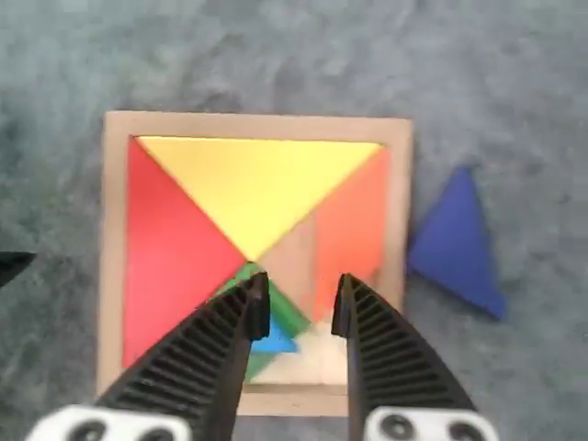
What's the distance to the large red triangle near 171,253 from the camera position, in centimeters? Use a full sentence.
The z-distance from the camera to the large red triangle near 171,253 is 16.9 cm.
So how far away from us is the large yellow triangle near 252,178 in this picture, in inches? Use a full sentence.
Relative to the camera, the large yellow triangle near 252,178 sits at a depth of 6.6 in.
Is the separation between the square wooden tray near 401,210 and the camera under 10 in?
Yes
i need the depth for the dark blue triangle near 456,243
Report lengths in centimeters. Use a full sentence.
From the lens, the dark blue triangle near 456,243 is about 16.6 cm away.
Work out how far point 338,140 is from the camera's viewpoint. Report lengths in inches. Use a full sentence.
The estimated depth of point 338,140 from the camera is 6.5 in.
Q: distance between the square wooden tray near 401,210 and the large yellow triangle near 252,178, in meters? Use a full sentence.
The estimated distance from the large yellow triangle near 252,178 to the square wooden tray near 401,210 is 0.061 m.
